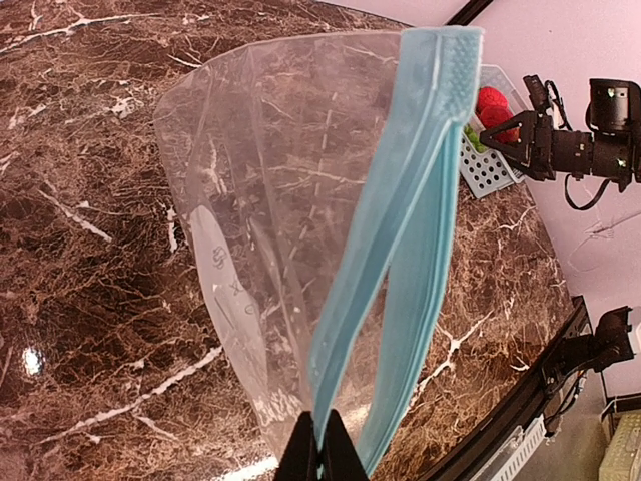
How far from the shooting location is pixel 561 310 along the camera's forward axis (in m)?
0.534

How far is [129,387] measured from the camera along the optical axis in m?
0.218

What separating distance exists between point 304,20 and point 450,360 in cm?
53.0

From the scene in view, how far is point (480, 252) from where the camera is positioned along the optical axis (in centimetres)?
45.6

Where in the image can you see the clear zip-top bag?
(271, 200)

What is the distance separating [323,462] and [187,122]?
0.327m

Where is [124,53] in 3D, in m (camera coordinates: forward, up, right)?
(0.308, 0.212, -0.211)

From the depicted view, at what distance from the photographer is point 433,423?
1.062 feet

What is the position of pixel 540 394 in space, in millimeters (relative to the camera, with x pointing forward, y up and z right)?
(426, -243, 364)

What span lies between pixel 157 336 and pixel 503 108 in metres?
0.648

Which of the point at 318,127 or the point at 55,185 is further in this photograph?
the point at 318,127

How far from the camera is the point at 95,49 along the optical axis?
293mm

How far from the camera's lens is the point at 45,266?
215 mm

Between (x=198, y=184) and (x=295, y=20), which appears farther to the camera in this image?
(x=295, y=20)

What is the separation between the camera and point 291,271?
31.7 cm

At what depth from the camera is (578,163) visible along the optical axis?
33.1 cm

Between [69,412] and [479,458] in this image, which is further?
[479,458]

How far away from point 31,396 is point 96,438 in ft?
0.195
